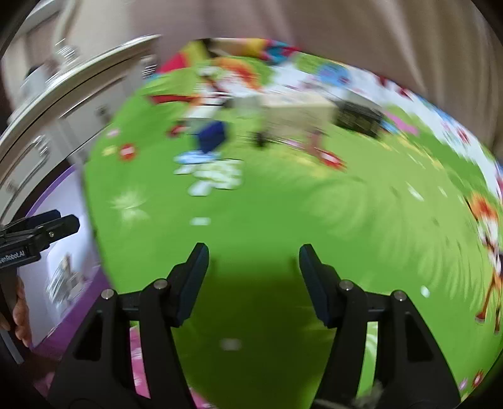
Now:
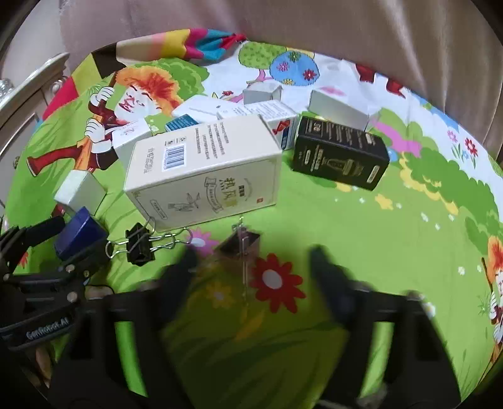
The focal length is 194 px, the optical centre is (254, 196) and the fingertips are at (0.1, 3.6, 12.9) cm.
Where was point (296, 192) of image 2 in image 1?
[339, 134]
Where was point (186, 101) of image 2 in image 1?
[265, 86]
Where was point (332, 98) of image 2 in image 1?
[357, 94]
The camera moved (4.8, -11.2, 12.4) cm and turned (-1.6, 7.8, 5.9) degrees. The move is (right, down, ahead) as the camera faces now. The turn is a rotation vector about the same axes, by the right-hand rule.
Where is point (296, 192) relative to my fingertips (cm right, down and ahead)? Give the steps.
In image 1: (339, 134)
Lens distortion: too large to triangulate
Depth ≈ 15.6 cm
Right of the camera = (x - centre x) × depth / focal length = (296 - 254) × 15.6 / 194 = 3.4 cm
Down from the camera = (y - centre y) × depth / focal length = (192 - 196) × 15.6 / 194 = -0.3 cm
From the fingertips = (right, down, depth) - fingertips = (3.4, -0.3, 15.6) - (0.1, 3.6, 12.9) = (3.3, -3.9, 2.7) cm
Is that point where the fingertips would close? no
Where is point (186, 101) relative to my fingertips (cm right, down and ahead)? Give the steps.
In image 1: (265, 86)
Lens distortion: too large to triangulate
Depth ≈ 22.1 cm
Right of the camera ≈ -8.9 cm
Down from the camera ≈ -12.4 cm
From the fingertips = (right, down, depth) - fingertips = (-8.9, -12.4, 22.1) - (0.1, 3.6, 12.9) = (-9.0, -16.0, 9.2) cm
Is that point where the fingertips would close? no
